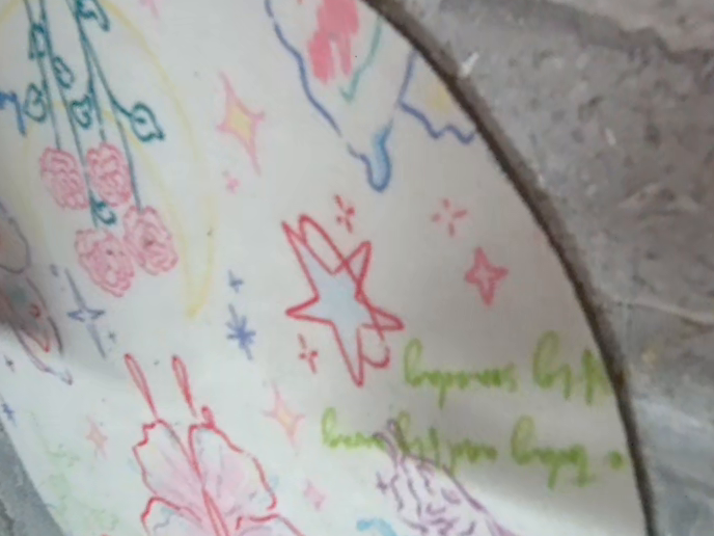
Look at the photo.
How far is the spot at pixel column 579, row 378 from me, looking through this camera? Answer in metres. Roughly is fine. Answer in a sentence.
The z-distance from the camera to the spot at pixel column 579, row 378 is 0.09 m.
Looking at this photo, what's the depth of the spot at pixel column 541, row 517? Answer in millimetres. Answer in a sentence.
The camera sees the spot at pixel column 541, row 517 at a depth of 105 mm.
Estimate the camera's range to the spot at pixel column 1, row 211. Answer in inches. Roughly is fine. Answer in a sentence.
The camera is separated from the spot at pixel column 1, row 211 by 7 in.
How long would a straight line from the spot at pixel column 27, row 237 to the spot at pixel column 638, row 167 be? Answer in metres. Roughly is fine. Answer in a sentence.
In the real scene, the spot at pixel column 27, row 237 and the spot at pixel column 638, row 167 are separated by 0.14 m, point to point.
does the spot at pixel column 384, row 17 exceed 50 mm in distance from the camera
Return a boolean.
true
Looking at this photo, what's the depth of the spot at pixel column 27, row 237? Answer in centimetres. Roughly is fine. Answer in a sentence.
The camera is separated from the spot at pixel column 27, row 237 by 17 cm.
